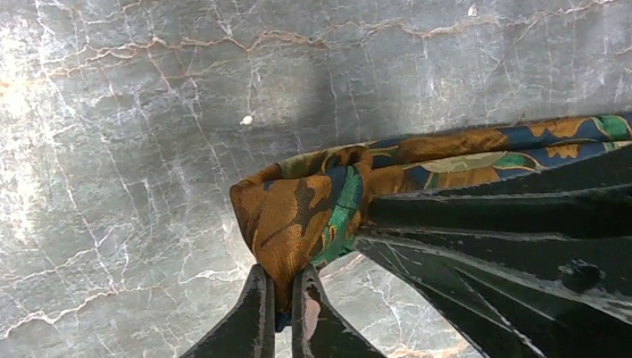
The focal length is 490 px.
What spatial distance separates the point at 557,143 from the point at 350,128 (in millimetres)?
102

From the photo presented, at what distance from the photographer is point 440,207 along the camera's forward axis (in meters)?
0.170

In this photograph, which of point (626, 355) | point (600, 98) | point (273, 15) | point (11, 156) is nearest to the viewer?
point (626, 355)

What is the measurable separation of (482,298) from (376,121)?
0.087m

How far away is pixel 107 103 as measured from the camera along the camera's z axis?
170mm

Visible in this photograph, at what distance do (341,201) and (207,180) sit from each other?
0.229 ft

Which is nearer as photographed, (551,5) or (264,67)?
(264,67)

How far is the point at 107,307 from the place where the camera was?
187 millimetres

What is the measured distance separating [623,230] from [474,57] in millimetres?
104

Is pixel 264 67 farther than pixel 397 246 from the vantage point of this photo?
Yes

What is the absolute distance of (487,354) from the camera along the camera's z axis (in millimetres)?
166

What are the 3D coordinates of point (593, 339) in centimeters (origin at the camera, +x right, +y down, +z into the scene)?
(7.7, 4.4, 13.6)

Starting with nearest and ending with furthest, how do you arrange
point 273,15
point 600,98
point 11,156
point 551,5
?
point 11,156 < point 273,15 < point 551,5 < point 600,98

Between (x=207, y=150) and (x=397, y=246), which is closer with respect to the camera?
(x=397, y=246)

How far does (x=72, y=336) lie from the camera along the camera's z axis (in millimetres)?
184

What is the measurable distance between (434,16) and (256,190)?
0.125 metres

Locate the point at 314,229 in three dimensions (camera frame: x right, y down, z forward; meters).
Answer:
(-0.001, 0.013, 0.130)

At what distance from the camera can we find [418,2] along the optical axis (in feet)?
0.671

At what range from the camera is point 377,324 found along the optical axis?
0.236 meters

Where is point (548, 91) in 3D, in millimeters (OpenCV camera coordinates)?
(109, -41, 239)

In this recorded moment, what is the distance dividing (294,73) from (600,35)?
0.153 meters

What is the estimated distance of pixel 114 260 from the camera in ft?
0.601

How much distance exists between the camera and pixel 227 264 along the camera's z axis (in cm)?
20.1
